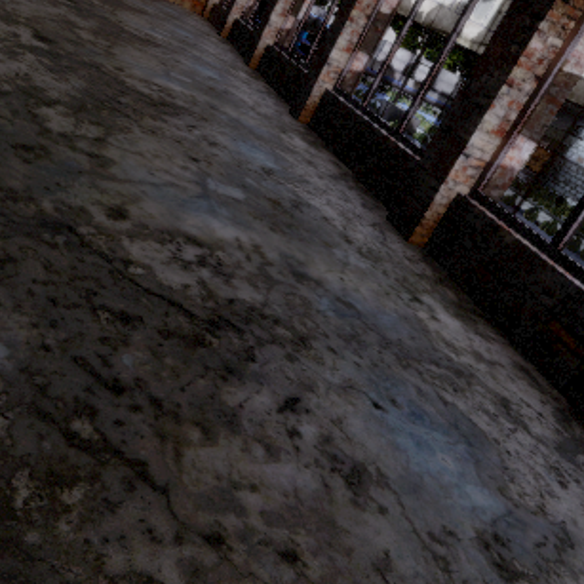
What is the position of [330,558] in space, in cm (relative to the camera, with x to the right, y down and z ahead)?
(11, 92, 233)

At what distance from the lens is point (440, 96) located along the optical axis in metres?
53.3

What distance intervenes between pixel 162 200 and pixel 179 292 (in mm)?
1251

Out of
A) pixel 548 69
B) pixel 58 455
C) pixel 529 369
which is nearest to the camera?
pixel 58 455

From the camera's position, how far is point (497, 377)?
14.9 feet

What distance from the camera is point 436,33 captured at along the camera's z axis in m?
26.6

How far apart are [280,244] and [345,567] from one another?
2794 mm

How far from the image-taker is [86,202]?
3.74 meters

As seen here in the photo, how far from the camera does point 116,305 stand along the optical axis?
2.96 metres

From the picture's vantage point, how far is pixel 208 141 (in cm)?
640

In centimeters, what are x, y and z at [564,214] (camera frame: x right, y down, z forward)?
(1123, -348, 2693)

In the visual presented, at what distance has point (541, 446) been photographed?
3.96m

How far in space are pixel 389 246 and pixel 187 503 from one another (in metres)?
4.33

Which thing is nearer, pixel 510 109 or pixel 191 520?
pixel 191 520

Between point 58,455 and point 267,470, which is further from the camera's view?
point 267,470

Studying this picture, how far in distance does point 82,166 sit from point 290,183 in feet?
8.93

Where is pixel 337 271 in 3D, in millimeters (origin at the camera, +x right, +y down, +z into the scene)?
(331, -191, 4856)

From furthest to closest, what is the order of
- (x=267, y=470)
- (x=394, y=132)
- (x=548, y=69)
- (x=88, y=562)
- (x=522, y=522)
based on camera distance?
(x=394, y=132), (x=548, y=69), (x=522, y=522), (x=267, y=470), (x=88, y=562)

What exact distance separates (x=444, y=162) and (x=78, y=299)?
15.1 ft

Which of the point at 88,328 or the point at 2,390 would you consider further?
the point at 88,328

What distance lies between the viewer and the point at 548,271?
5.20 metres

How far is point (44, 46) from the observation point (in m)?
6.70

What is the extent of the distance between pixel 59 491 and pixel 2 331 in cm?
78
